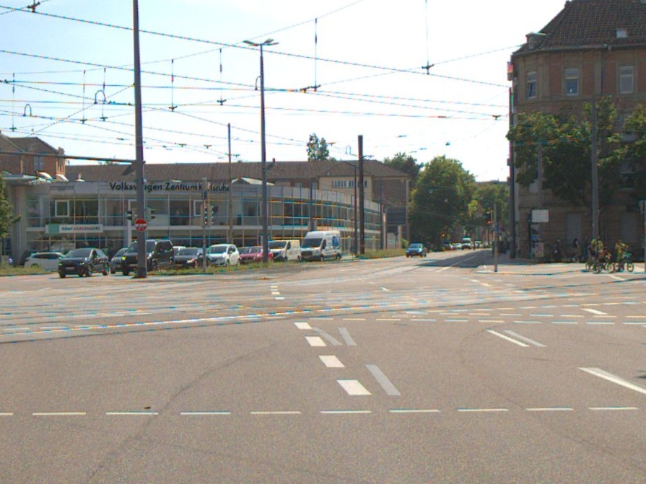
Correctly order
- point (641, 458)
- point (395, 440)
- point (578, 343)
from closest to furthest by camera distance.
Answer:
point (641, 458)
point (395, 440)
point (578, 343)

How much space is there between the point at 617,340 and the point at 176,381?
894cm

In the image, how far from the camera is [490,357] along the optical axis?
55.7 feet

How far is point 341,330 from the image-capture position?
2122 centimetres

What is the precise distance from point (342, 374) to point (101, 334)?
22.1 feet

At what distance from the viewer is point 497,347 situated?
18.6 meters

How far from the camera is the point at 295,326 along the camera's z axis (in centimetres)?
2189

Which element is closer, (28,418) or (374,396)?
(28,418)

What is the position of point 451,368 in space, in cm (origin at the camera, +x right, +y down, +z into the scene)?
(169, 159, 1551)

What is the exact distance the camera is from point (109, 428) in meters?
9.95

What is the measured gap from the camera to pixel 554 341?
19.7m

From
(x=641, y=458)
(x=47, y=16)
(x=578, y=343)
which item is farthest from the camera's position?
(x=47, y=16)

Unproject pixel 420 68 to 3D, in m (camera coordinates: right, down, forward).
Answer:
(2.43, -4.16, 29.53)

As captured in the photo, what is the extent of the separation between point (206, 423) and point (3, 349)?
7700mm

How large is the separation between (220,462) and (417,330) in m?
13.0

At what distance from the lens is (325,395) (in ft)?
41.6

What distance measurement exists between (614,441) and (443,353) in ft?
25.3

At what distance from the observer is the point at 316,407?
461 inches

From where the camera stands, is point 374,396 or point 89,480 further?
point 374,396

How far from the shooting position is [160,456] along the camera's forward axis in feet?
28.7

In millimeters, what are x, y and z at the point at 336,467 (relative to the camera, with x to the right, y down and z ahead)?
(96, 1560, 8480)

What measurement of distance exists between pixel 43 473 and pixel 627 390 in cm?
762

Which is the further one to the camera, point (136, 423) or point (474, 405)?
point (474, 405)
